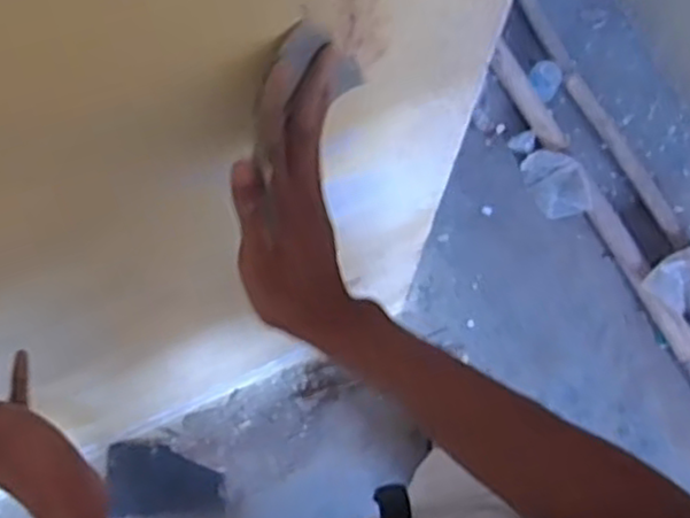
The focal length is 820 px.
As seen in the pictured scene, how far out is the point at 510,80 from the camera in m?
1.781

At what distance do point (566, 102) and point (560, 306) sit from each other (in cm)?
43.7

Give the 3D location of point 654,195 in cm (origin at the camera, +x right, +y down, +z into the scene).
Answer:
(64.5, -13.2, 170.7)

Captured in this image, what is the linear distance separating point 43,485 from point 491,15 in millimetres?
438

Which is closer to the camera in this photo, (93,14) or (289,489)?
(93,14)

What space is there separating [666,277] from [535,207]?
294 millimetres

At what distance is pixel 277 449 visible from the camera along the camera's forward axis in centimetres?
163.0

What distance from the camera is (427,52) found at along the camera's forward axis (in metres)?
0.594

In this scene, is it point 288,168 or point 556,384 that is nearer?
point 288,168

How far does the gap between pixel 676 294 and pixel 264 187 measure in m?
1.363

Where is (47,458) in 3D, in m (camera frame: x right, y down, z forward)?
(-0.187, 0.125, 0.515)

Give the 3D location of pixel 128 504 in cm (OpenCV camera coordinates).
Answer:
(-42.0, 47.4, 159.1)

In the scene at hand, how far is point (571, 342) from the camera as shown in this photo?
67.95 inches

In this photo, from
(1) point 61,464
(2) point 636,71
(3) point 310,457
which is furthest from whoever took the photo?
(2) point 636,71

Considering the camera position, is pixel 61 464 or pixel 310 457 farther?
pixel 310 457

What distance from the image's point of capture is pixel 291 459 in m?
1.625

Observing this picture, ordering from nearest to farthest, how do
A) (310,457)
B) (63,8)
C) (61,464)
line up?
(61,464) < (63,8) < (310,457)

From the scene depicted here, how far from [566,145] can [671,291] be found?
36.6cm

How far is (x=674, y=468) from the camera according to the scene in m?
1.671

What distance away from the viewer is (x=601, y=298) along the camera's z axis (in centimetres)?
171.4

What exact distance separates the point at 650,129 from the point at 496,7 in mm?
1358

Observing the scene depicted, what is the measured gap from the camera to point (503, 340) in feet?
5.667

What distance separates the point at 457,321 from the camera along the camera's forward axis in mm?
1702
